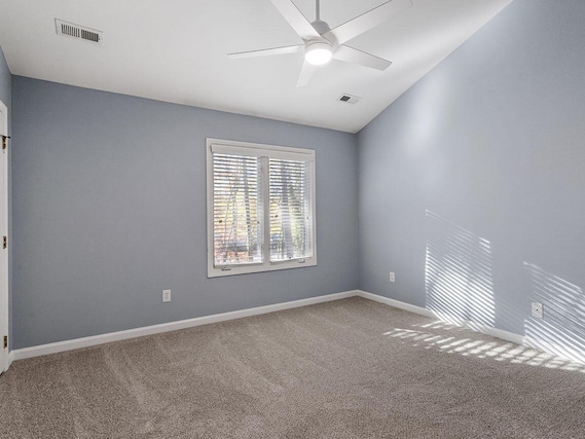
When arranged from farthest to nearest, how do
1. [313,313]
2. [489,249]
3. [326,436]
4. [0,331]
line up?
[313,313] → [489,249] → [0,331] → [326,436]

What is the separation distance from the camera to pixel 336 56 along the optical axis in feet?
7.79

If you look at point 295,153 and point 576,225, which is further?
point 295,153

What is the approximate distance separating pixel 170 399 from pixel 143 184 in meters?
2.17

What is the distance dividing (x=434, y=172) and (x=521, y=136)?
0.98 m

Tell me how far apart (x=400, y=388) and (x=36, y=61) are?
3.96 meters

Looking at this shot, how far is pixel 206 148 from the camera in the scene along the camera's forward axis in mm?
3817

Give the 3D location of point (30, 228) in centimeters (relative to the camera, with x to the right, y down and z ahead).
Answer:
(-238, 8, 295)

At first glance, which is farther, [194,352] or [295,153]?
[295,153]

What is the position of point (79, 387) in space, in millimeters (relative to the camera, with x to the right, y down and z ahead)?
(-1569, 1236, 2386)

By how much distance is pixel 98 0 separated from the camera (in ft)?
7.71

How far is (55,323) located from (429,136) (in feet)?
14.6

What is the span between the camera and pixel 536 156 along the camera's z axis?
9.56ft

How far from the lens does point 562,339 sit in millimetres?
2729

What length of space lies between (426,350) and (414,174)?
216cm

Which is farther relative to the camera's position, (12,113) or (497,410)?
(12,113)

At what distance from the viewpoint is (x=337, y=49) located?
90.2 inches

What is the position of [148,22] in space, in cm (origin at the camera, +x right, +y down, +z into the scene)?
(-116, -158, 259)

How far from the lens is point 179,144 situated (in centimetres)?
366

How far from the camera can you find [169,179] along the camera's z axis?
3589 mm

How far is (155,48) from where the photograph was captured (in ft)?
9.41

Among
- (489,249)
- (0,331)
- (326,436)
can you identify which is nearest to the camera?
(326,436)

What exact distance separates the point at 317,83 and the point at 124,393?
11.3 feet
